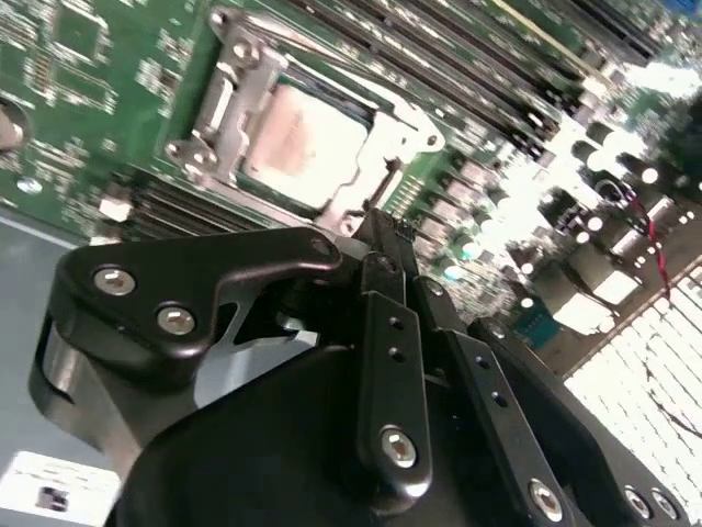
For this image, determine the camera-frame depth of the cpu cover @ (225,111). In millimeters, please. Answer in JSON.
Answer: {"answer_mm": 171}
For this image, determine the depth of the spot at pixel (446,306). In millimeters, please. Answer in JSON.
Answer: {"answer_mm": 121}
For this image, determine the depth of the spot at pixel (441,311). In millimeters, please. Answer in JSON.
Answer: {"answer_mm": 116}
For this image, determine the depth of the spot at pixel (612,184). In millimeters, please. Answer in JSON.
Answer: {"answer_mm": 185}
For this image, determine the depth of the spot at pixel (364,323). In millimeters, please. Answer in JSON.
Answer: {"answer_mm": 89}
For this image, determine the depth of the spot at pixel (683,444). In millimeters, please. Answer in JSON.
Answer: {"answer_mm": 161}
